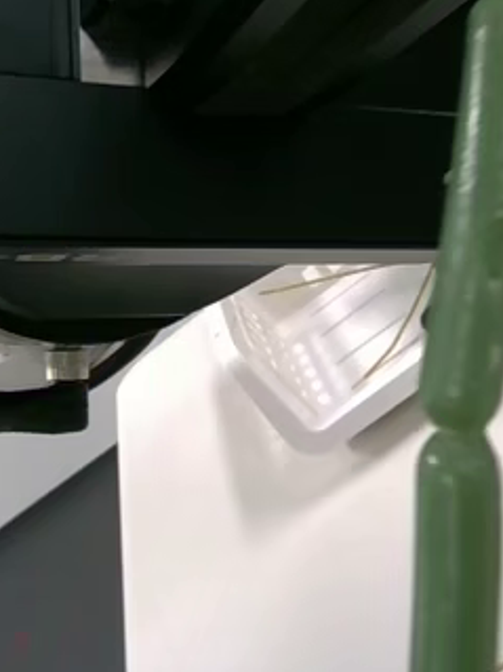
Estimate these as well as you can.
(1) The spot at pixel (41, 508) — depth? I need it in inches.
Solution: About 107.6 inches.
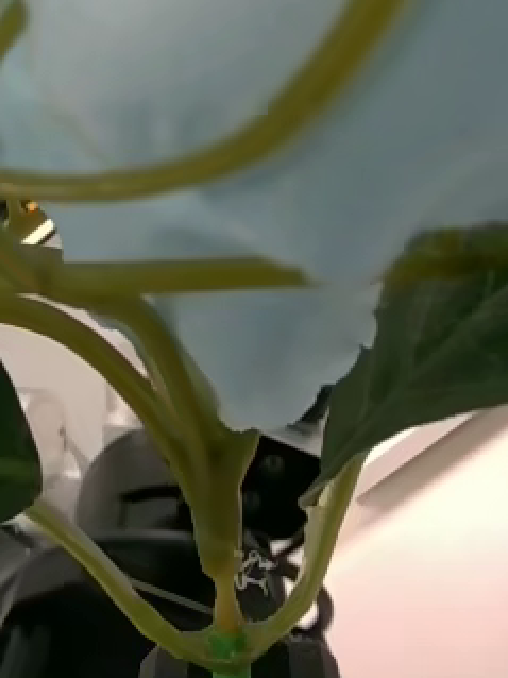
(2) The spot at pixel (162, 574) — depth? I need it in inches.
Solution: About 11.3 inches.
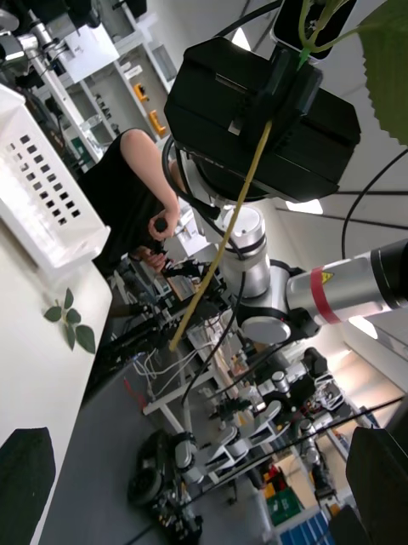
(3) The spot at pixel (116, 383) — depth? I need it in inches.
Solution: About 101.0 inches.
